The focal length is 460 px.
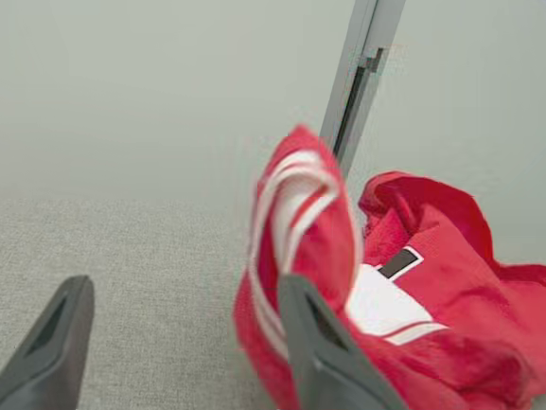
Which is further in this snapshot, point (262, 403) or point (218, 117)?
point (218, 117)

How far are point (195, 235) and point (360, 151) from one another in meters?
0.476

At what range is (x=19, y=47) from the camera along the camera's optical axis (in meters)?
0.639

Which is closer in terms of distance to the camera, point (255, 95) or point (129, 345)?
point (129, 345)

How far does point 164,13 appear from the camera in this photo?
66.1 centimetres

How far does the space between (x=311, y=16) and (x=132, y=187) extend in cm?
37.0

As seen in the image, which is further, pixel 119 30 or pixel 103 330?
pixel 119 30

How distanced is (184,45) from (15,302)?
1.702ft

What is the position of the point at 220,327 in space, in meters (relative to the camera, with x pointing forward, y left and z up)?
(0.268, 0.031, -0.073)

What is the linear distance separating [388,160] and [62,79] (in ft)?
1.725

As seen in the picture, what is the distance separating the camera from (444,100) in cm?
77.8

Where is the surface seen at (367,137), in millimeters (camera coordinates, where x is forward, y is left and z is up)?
(785, -147, 104)

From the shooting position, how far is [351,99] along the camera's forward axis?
0.774 m

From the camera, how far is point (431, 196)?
1.231 feet

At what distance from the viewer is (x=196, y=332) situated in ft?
0.848

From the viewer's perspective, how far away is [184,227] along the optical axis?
38.8 centimetres

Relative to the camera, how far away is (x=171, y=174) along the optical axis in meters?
0.752

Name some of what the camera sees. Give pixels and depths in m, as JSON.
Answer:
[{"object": "garment", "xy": [444, 291], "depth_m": 0.300}]
